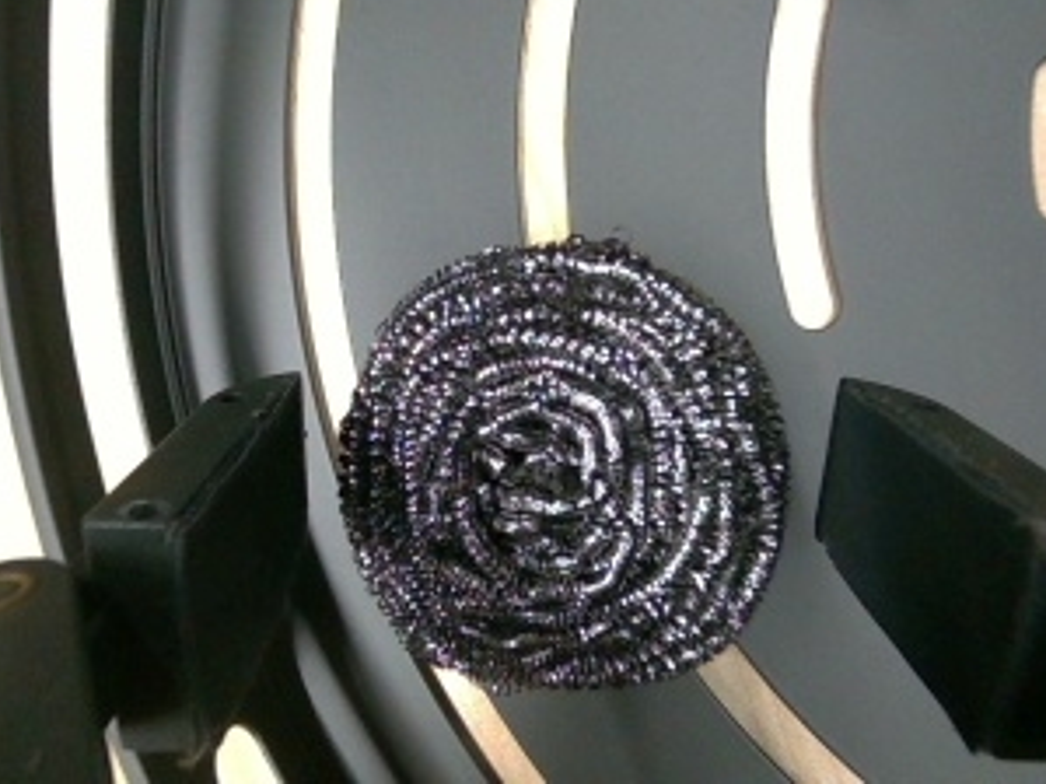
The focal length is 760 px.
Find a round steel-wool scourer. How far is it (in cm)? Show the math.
Position in the image: (564, 453)
Opposite edges: (554, 247), (572, 688)
Span in pixels = sqrt((572 - 554)^2 + (688 - 247)^2) = 441 px
True span: about 5.6 cm
Depth = focal length * true span / span in pixels = 760 * 5.6 / 441 = 9.7 cm
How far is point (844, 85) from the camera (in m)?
0.12
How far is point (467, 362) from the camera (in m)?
0.10
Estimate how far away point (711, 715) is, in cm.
12.9
